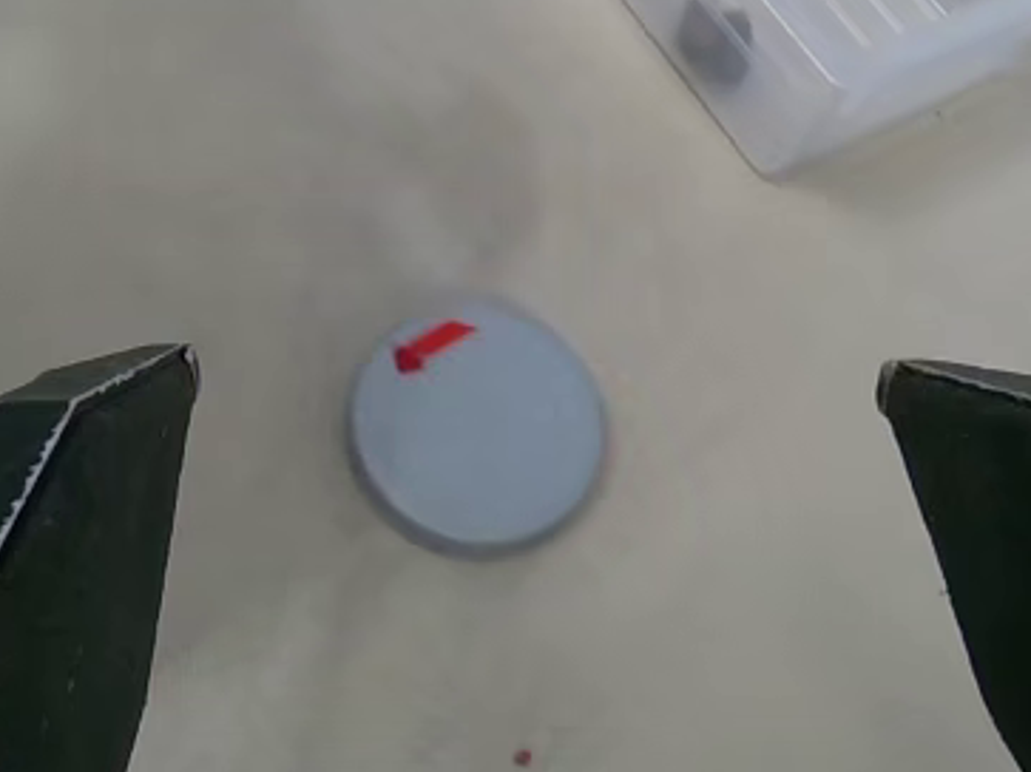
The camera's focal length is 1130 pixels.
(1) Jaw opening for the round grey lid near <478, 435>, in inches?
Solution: 1.9
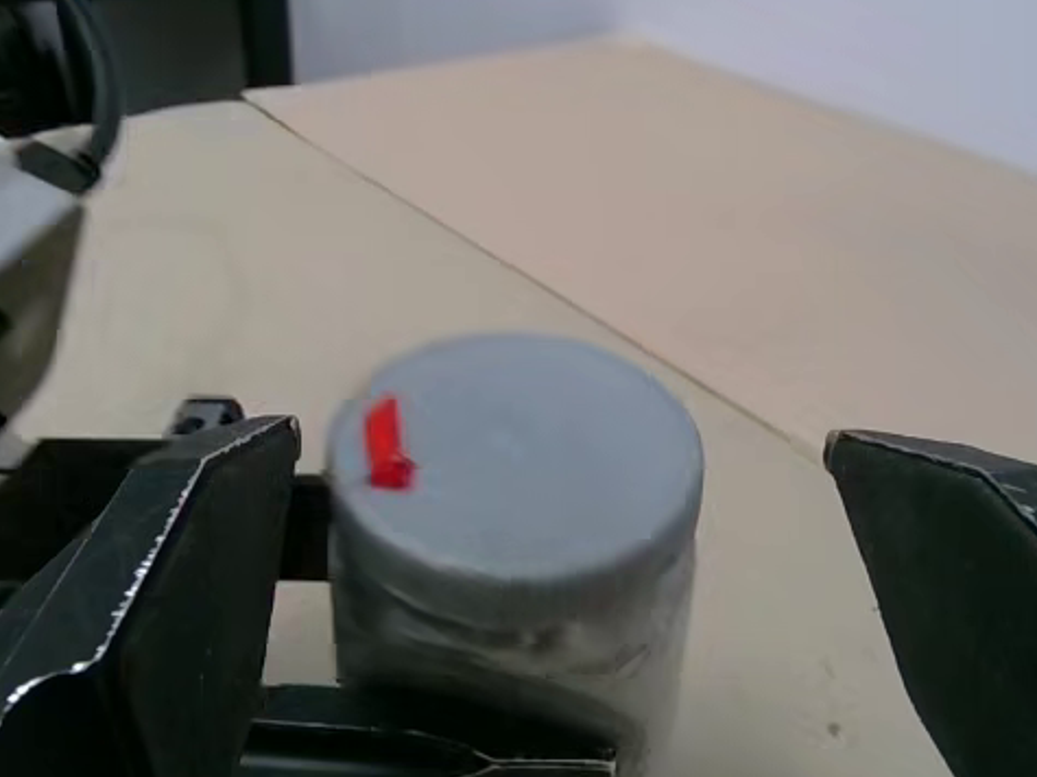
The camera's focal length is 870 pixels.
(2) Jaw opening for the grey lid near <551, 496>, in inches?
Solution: 2.0
